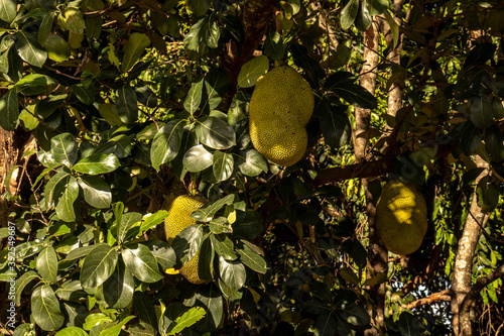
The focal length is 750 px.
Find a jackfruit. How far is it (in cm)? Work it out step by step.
Pixel: (280, 115)
Endpoints: (279, 164), (283, 66)
Apparent size = √((283 − 279)² + (164 − 66)²) = 98 px
Actual size ≈ 31.3 cm
Distance from the camera = focal length × actual size ÷ apparent size = 750 × 31.3 ÷ 98 = 239.5 cm
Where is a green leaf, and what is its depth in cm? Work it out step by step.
Pixel: (166, 142)
Endpoints: (154, 168), (179, 119)
Apparent size = √((179 − 154)² + (168 − 119)²) = 55 px
Actual size ≈ 16.8 cm
Distance from the camera = focal length × actual size ÷ apparent size = 750 × 16.8 ÷ 55 = 229.1 cm
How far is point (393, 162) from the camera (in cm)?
287.7
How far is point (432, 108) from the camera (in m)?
2.970
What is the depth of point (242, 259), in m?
2.348
